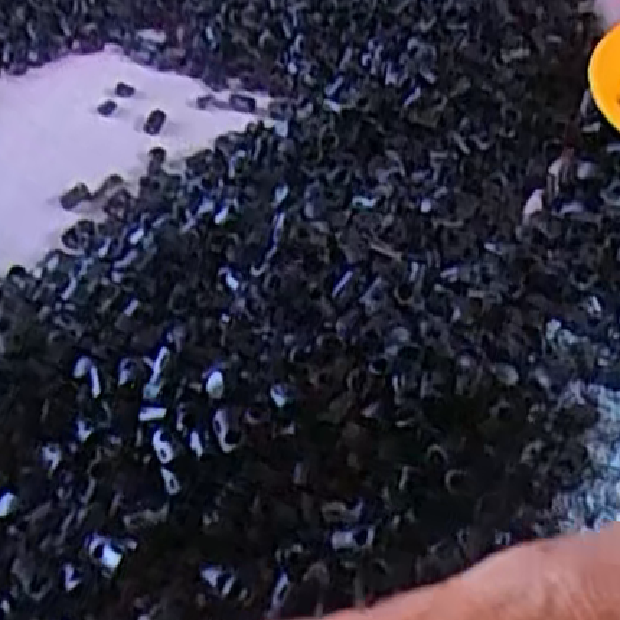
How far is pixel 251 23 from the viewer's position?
79.1 centimetres

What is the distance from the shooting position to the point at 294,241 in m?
0.52

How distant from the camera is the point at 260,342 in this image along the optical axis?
19.01 inches

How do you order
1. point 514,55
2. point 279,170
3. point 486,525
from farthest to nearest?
point 514,55 → point 279,170 → point 486,525

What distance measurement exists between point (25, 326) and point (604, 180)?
34.1cm

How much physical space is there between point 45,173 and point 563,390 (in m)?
0.42

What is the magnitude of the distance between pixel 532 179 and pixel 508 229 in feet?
0.19

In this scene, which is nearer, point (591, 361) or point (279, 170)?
point (591, 361)

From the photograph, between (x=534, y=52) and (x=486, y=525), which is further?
(x=534, y=52)

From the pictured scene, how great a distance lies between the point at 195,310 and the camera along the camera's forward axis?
518mm

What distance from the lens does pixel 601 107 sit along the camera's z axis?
24.13 inches

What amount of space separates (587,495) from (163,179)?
0.36 meters

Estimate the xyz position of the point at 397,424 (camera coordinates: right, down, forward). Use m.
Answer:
(0.039, 0.050, 0.434)

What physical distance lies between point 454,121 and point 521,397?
9.87 inches

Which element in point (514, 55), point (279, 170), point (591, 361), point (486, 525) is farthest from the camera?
point (514, 55)

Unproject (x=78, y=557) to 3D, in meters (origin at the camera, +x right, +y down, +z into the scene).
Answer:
(-0.097, 0.103, 0.429)

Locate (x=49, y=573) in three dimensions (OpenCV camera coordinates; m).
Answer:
(-0.108, 0.110, 0.428)

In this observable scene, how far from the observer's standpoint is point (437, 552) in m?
0.41

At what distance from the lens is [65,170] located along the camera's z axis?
71.7 cm

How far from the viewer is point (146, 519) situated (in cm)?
42.5

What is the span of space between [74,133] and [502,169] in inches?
13.14

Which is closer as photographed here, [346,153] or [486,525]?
[486,525]

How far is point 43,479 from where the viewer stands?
456mm
